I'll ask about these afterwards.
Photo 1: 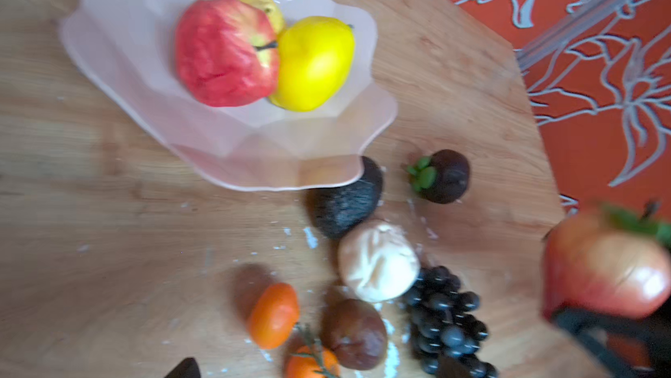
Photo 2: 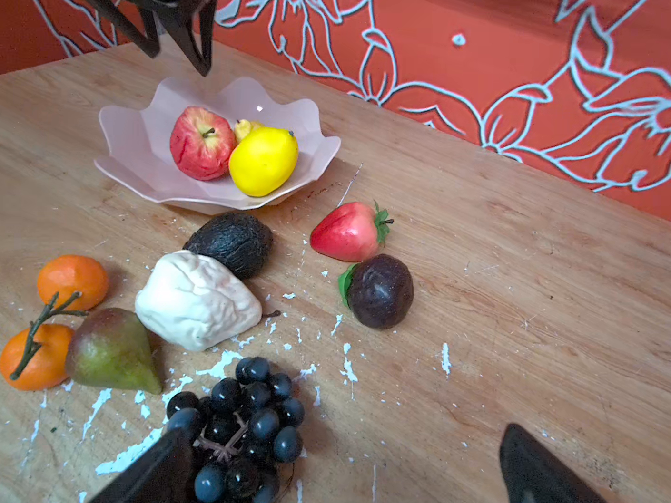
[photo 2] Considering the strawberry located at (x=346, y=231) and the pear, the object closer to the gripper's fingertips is the pear.
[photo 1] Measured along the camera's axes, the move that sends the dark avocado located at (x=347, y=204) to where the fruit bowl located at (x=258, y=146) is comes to 7.8 centimetres to the left, 4.8 centimetres up and 0.4 centimetres forward.
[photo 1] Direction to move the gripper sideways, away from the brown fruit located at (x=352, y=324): left.
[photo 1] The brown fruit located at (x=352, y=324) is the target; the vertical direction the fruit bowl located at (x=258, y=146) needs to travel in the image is down.
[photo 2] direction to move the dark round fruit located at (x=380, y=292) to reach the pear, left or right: left
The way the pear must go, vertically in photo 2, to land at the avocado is up.
